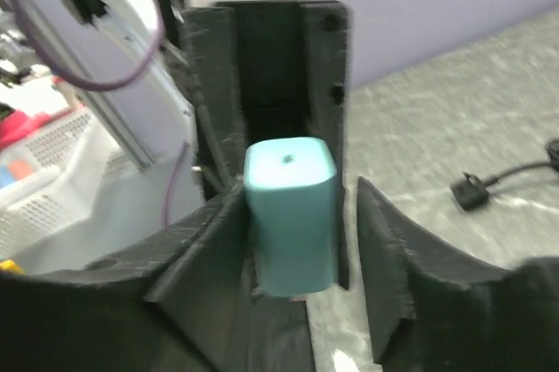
The width of the plug is 3.6 centimetres.
From the viewpoint of this photo, the plug is 46.4 centimetres away.
